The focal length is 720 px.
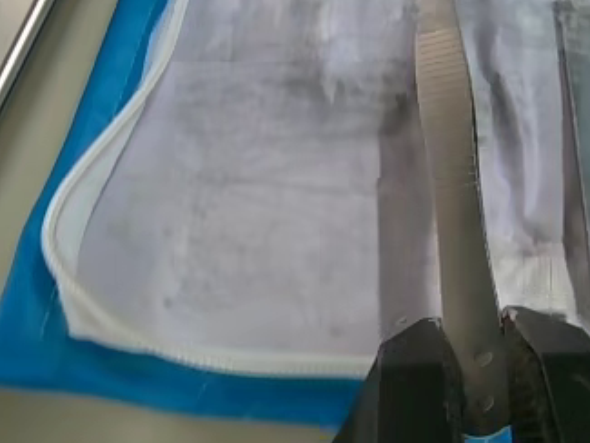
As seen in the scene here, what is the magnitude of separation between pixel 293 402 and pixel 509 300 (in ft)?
0.131

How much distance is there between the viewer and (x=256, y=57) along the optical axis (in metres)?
0.151

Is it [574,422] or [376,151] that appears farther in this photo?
[376,151]

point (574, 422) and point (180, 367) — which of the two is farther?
point (180, 367)

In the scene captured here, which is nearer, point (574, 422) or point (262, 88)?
point (574, 422)

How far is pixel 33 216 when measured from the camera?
0.143 metres

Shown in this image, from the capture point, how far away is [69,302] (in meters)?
0.131

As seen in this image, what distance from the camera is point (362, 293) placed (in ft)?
0.400

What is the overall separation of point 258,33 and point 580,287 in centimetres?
8.3

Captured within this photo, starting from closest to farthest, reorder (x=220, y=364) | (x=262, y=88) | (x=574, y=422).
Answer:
(x=574, y=422)
(x=220, y=364)
(x=262, y=88)

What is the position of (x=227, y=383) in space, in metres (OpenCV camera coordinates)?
(-0.011, 0.027, 0.122)

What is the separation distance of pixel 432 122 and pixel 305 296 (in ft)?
0.124

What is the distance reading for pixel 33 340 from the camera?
131 mm

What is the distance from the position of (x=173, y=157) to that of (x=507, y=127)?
0.064 metres

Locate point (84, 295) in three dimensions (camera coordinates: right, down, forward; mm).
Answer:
(-36, 13, 131)

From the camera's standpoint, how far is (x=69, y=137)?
16.0 centimetres

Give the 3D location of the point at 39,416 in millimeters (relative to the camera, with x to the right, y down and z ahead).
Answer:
(-46, 35, 136)

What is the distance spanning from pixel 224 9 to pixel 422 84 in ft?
0.163

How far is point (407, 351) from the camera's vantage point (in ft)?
0.275

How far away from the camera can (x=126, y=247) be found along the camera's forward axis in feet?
0.443

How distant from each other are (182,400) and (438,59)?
7.7 cm

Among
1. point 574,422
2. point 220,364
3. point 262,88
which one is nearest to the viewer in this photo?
point 574,422

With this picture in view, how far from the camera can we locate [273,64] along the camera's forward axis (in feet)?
0.489
